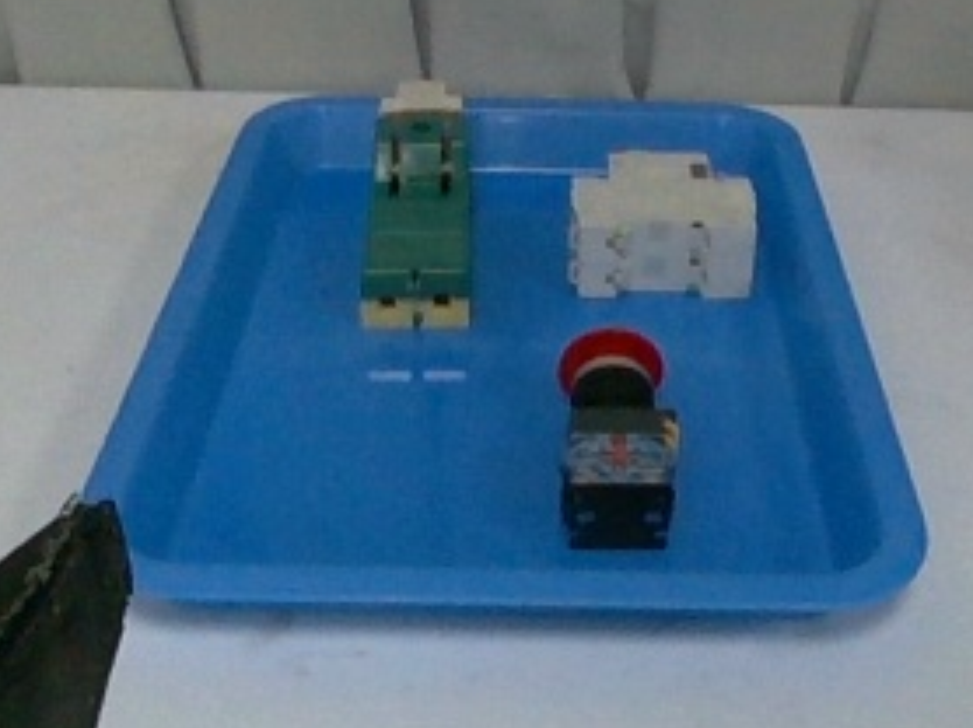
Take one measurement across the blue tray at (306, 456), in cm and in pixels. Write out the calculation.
Actual size: about 25.8 cm
Edges: (144, 350), (868, 362)
Size in pixels = sqrt((868 - 144)^2 + (362 - 350)^2) = 724 px
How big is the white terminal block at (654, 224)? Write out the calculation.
Actual size: about 7.5 cm
Edges: (571, 222), (753, 227)
Size in pixels = sqrt((753 - 571)^2 + (227 - 222)^2) = 182 px
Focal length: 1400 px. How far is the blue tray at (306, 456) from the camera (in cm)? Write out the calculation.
Distance = focal length * actual size / size in pixels = 1400 * 25.8 / 724 = 49.9 cm
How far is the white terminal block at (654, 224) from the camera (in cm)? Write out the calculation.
Distance = focal length * actual size / size in pixels = 1400 * 7.5 / 182 = 57.7 cm
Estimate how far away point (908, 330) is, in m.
0.57
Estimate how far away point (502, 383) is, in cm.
53.6
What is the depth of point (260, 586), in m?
0.41
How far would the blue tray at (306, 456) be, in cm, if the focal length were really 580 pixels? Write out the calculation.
Distance = focal length * actual size / size in pixels = 580 * 25.8 / 724 = 20.7 cm
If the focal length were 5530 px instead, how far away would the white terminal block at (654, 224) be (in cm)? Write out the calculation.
Distance = focal length * actual size / size in pixels = 5530 * 7.5 / 182 = 227.9 cm
